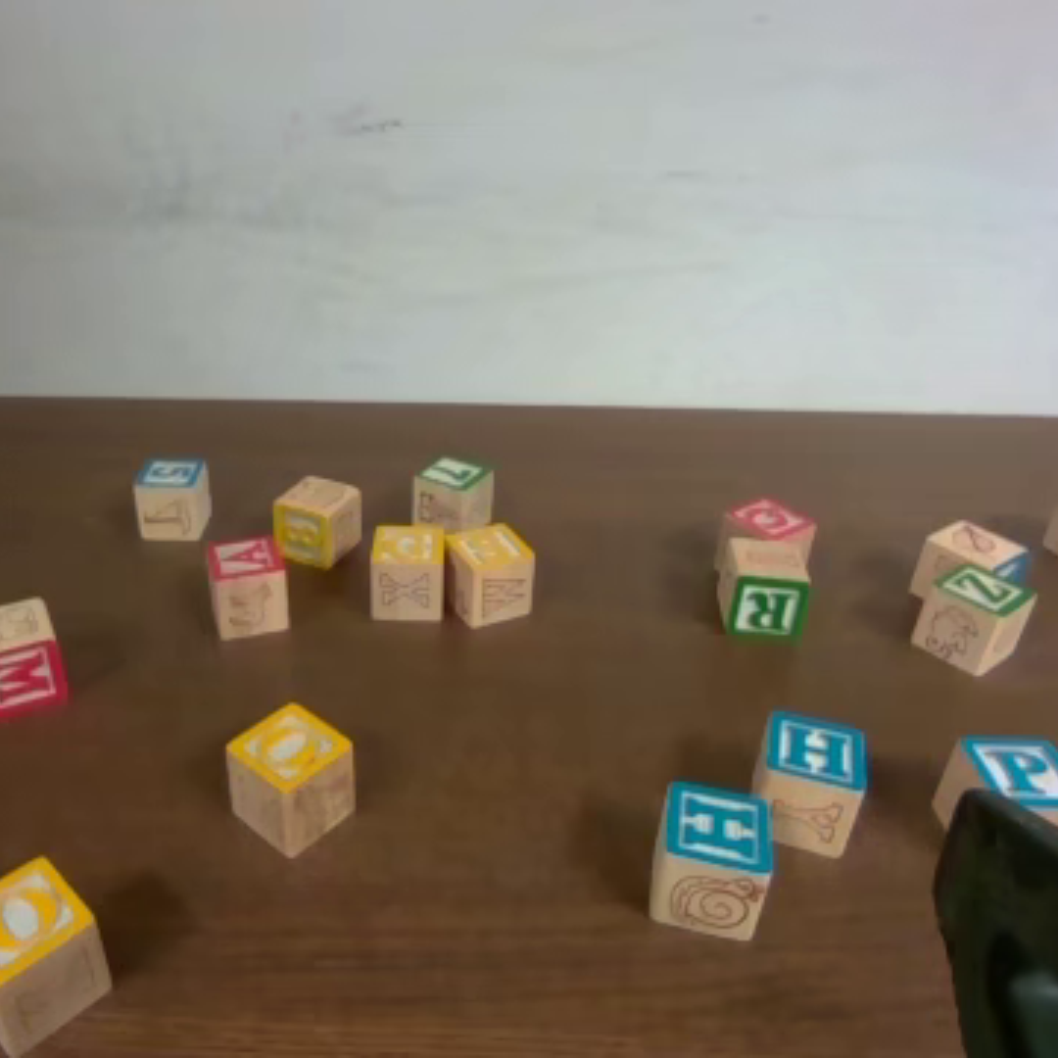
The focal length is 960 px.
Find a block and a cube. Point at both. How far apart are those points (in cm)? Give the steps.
Block: at (19, 930), depth ≈ 24.8 cm
Cube: at (712, 868), depth ≈ 26.9 cm
Difference across the image ≈ 18.8 cm
Depth difference = 26.9 - 24.8 = 2.1 cm
Distance = √(difference across the image² + depth difference²) = √(18.8² + 2.1²) = 18.9 cm
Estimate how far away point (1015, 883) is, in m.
0.077
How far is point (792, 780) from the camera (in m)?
0.299
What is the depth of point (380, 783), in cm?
33.5
